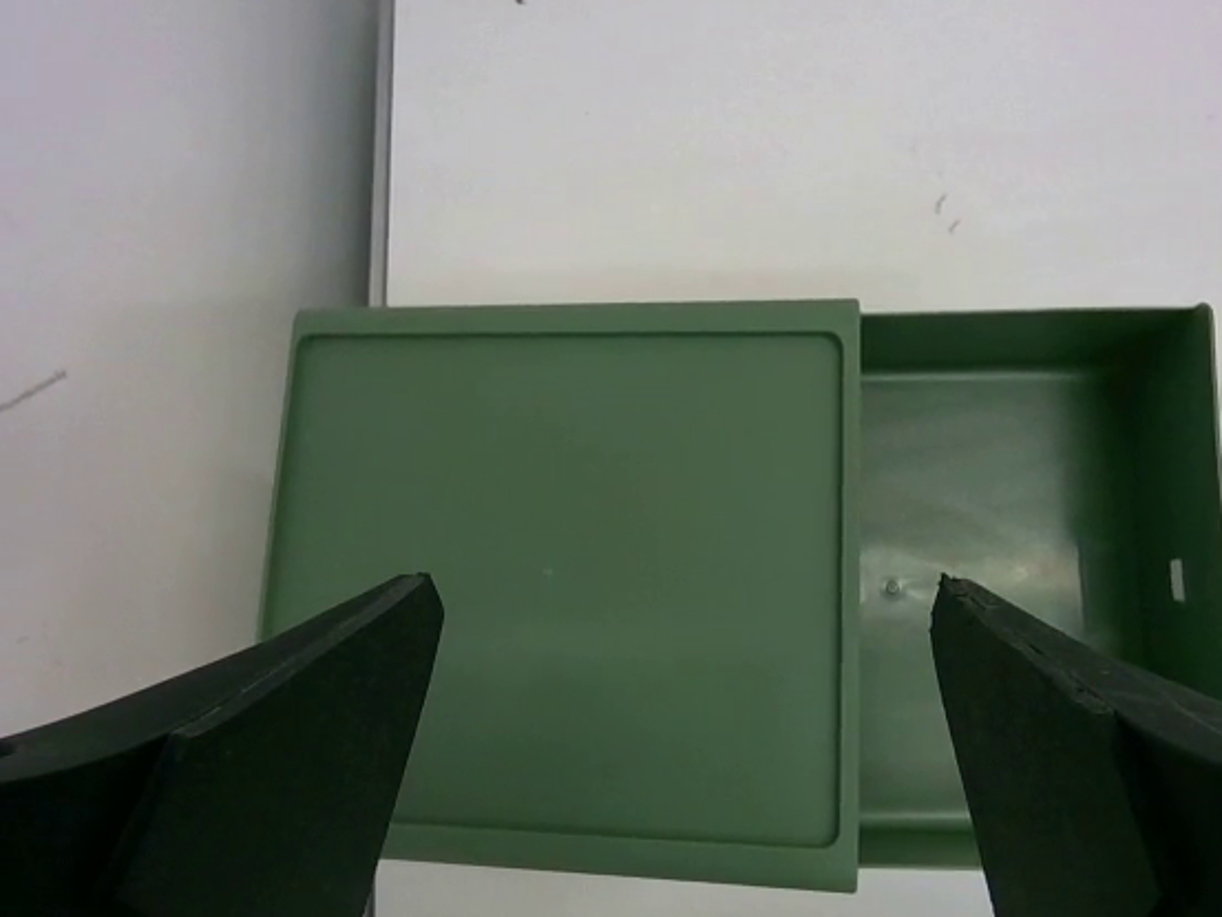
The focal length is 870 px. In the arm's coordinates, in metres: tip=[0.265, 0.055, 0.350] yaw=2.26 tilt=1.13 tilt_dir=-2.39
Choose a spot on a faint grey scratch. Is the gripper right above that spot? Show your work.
Faint grey scratch: at (60, 374)
Where the gripper would land: (746, 646)
Gap right in the image: about -0.328 m
Gap up in the image: about 0.135 m
Image right, in the arm's axes = (cos(yaw), sin(yaw)) = (cos(2.26), sin(2.26)) = (-0.636, 0.772)
Image up, in the arm's axes = (-sin(yaw), cos(yaw)) = (-0.772, -0.636)
Move = gap right * image right + gap up * image up = -0.328 * (-0.636, 0.772) + 0.135 * (-0.772, -0.636) = (0.104, -0.339) m
Target = tip + move = (0.265, 0.055) + (0.104, -0.339) = (0.369, -0.284) m
Distance to move = sqrt(0.104^2 + (-0.339)^2) = 0.355 m
Lined up (within 0.02 m)? 0.355 >= 0.02, so no
